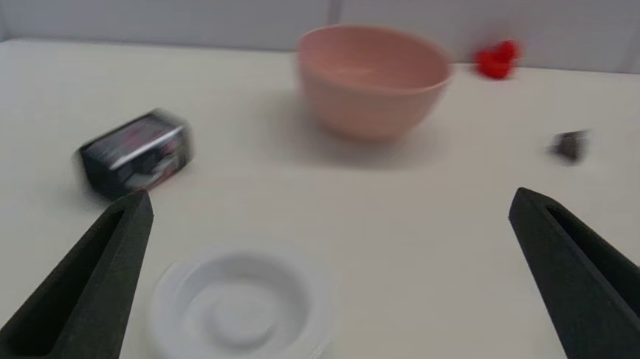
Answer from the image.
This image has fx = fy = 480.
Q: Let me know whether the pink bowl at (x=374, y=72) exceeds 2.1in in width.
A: Yes
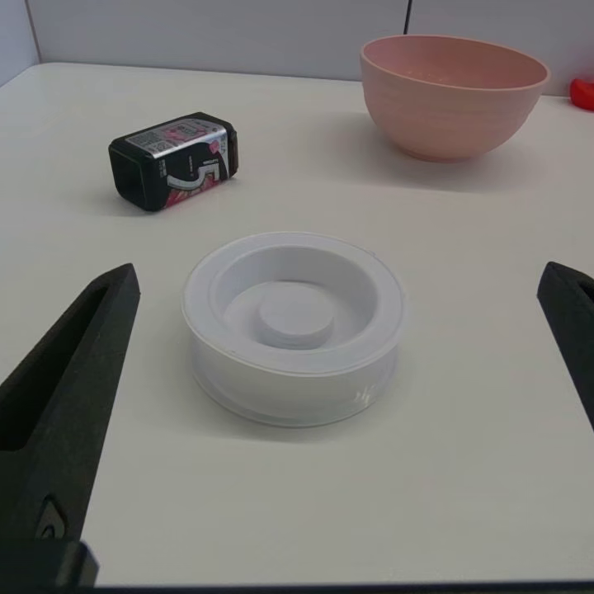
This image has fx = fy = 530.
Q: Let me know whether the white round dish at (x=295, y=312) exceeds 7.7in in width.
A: No
